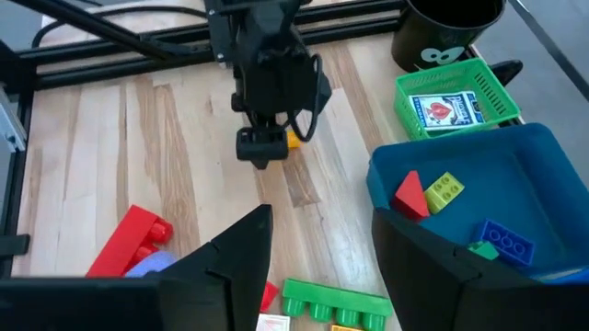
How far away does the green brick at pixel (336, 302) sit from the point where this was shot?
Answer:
343 mm.
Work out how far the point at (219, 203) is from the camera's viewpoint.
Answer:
414 mm.
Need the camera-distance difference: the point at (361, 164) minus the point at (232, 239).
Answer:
370 mm.
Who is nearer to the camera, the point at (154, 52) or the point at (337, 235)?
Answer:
The point at (337, 235).
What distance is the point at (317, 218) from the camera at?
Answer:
410 mm.
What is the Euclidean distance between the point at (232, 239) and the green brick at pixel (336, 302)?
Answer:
307 mm.
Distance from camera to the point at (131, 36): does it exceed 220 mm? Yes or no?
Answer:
Yes.
